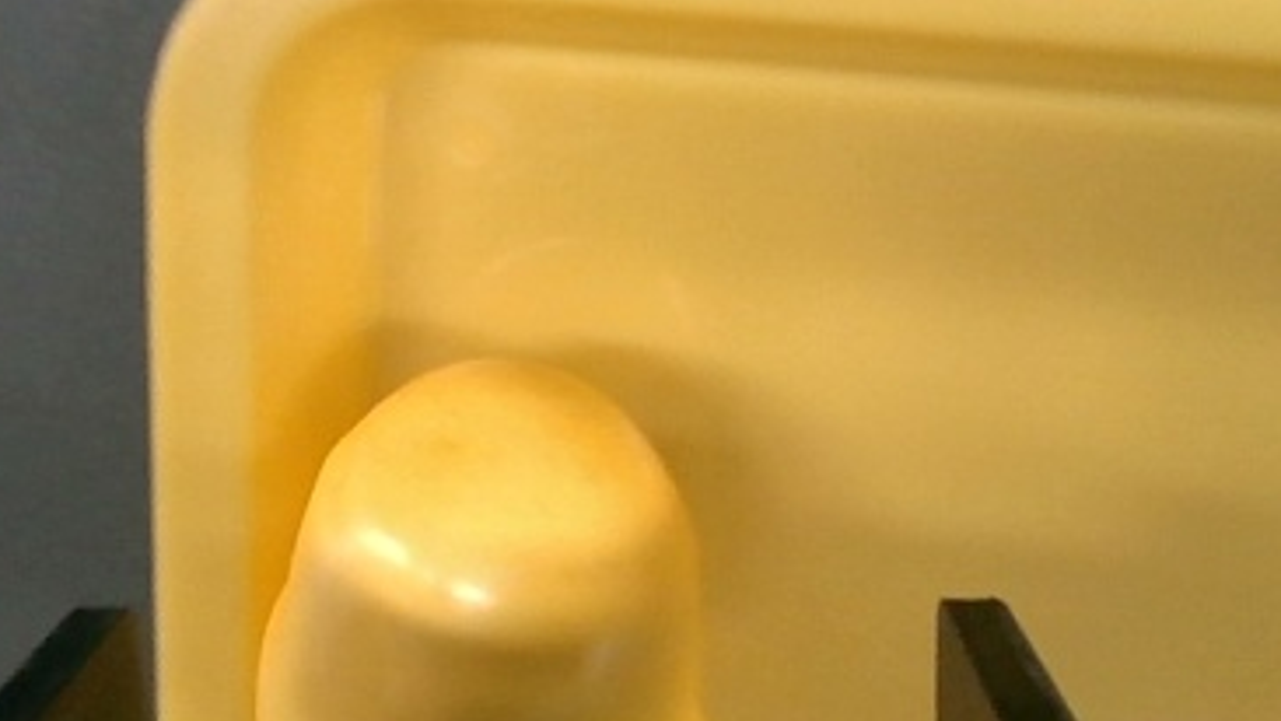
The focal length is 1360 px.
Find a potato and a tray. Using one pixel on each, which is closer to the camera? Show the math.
Potato: at (491, 670), depth ≈ 16.8 cm
Tray: at (1076, 274), depth ≈ 19.9 cm
Depths: 16.8 < 19.9
Closer: potato
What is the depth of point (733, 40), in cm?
18.4
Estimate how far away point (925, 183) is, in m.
0.198
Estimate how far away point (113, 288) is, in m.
0.217
